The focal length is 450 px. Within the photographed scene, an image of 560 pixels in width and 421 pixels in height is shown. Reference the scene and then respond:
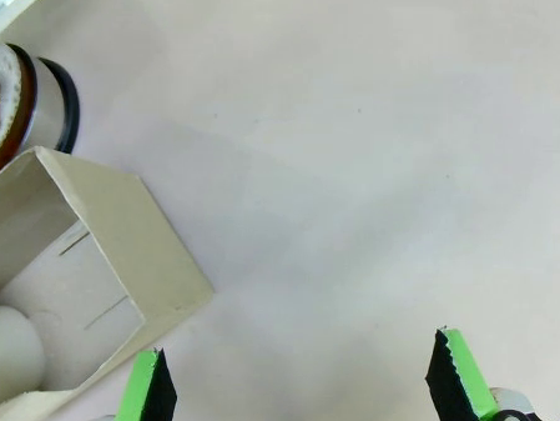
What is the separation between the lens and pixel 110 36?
10.70 inches

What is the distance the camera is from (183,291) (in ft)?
0.676

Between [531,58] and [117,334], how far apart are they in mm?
296

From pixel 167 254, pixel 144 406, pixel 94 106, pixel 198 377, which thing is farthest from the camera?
pixel 94 106

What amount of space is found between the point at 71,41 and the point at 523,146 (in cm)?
29.5

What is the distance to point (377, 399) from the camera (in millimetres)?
224

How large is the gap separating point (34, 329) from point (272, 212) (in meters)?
0.172

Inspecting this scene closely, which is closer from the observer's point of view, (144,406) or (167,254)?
(144,406)

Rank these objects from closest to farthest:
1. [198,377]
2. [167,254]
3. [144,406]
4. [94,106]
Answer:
[144,406] → [167,254] → [198,377] → [94,106]

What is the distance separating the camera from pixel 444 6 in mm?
243

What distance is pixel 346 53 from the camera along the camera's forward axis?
0.248m

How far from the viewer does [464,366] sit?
107mm

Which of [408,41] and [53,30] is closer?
[408,41]

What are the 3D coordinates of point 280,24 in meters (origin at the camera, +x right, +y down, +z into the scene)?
(0.000, -0.111, 0.256)

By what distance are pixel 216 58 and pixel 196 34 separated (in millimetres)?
23

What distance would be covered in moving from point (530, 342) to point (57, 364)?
28.2cm

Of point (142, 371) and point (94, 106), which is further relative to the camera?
point (94, 106)

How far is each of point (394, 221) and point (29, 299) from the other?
0.754ft

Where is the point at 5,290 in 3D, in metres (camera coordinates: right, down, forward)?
(-0.183, 0.051, 0.261)

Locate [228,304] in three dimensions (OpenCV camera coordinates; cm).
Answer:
(-2.8, 5.1, 24.1)

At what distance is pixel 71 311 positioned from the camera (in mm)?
253

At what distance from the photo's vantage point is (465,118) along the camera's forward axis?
0.234 m

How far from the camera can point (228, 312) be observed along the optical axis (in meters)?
0.241
